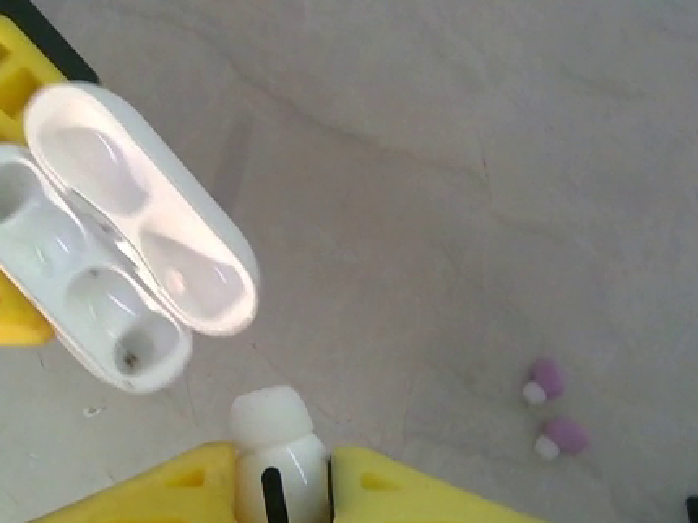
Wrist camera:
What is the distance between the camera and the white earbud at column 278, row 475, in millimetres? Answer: 85 mm
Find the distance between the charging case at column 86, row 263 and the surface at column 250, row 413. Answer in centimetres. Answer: 5.3 cm
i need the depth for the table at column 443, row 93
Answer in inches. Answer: 17.4 in
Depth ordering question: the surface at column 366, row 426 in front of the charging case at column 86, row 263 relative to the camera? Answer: No
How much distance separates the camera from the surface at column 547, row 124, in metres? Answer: 0.448 m
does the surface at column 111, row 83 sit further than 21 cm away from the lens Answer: Yes
